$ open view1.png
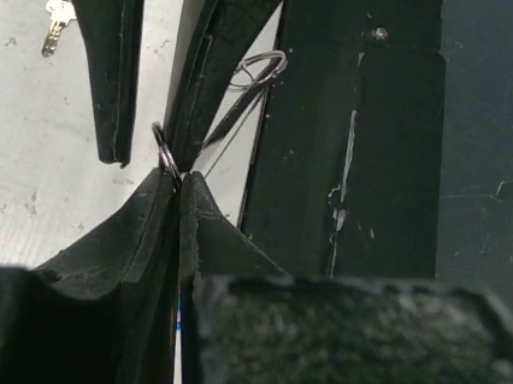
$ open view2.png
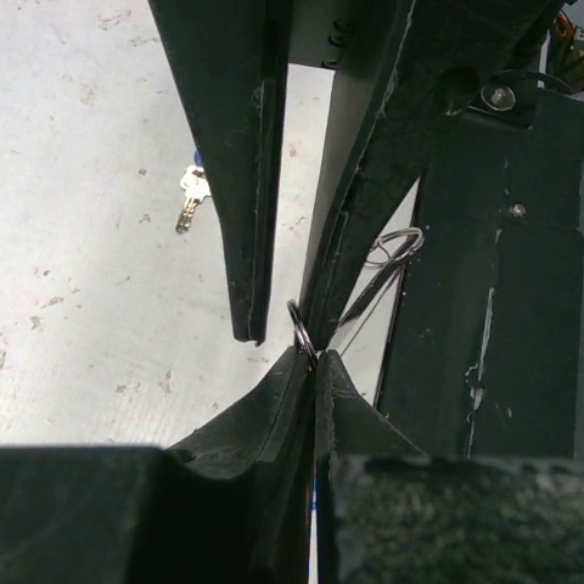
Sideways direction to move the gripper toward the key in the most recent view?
left

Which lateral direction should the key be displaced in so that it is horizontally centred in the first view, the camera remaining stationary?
right

